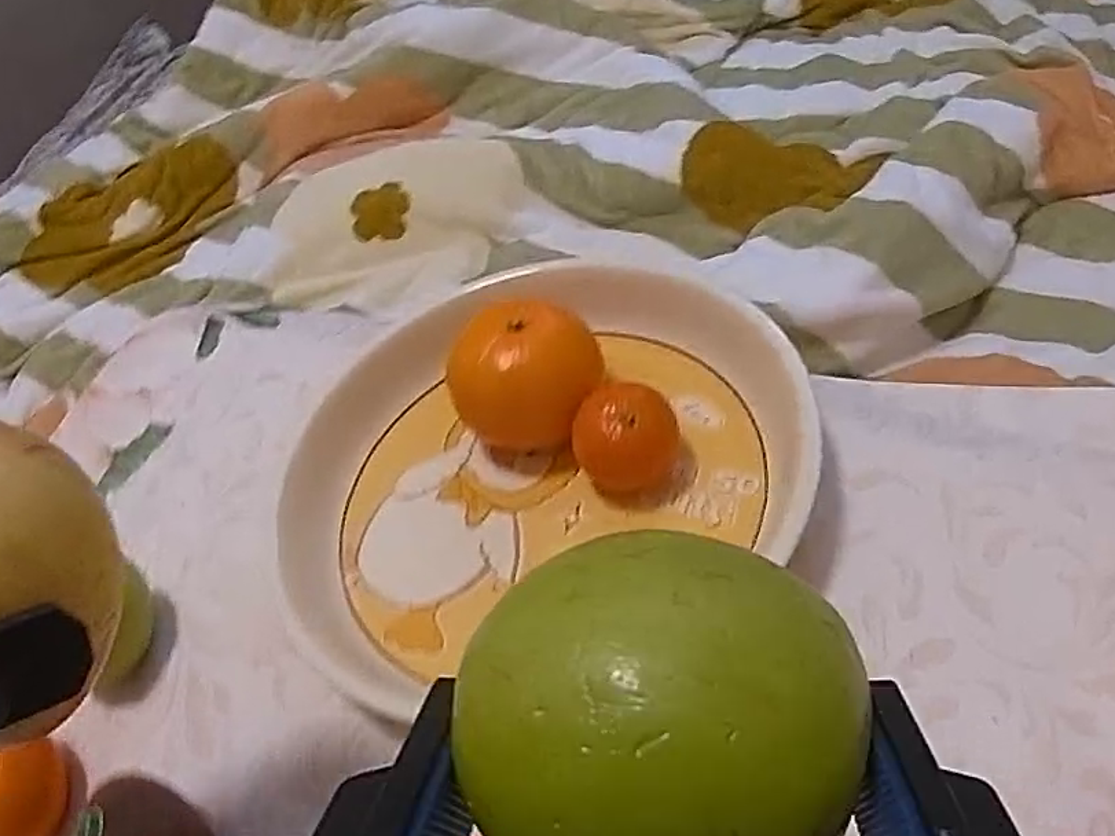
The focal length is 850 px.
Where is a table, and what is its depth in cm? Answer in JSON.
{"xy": [1045, 542], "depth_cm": 26.8}
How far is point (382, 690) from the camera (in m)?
0.24
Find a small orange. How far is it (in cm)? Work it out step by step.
Pixel: (626, 439)
Edge pixels: (571, 442), (682, 442)
Span in the image = 682 − 571 = 111 px
Actual span ≈ 3.8 cm
Depth = focal length × actual span ÷ span in the image = 850 × 3.8 ÷ 111 = 29.1 cm
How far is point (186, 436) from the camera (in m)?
0.38
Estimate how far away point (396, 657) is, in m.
0.28
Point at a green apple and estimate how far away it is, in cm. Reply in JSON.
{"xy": [660, 734], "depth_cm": 8.5}
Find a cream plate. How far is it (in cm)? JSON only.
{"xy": [791, 377], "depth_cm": 28.5}
